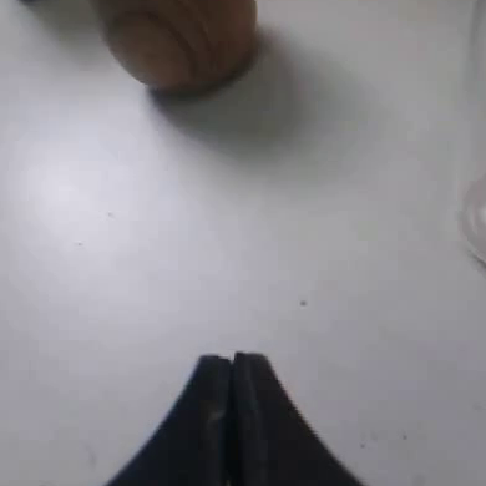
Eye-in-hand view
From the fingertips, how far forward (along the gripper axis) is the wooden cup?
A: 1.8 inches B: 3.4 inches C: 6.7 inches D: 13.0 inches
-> C
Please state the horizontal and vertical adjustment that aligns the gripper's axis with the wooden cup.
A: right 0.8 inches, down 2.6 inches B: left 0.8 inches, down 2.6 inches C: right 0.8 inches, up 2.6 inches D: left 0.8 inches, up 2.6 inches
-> D
